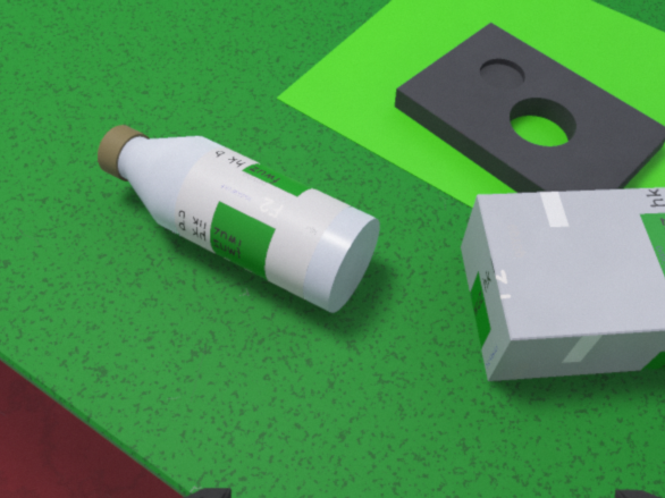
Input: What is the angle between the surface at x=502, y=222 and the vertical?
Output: 90°
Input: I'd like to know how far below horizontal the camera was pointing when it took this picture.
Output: 56°
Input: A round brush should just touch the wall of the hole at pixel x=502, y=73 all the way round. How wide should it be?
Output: 3 centimetres
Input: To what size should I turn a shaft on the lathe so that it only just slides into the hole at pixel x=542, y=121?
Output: 5 centimetres
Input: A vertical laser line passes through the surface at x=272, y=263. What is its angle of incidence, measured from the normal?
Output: 69°
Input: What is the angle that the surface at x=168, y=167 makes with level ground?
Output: 22°
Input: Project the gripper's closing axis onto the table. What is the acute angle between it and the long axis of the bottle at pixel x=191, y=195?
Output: 28°
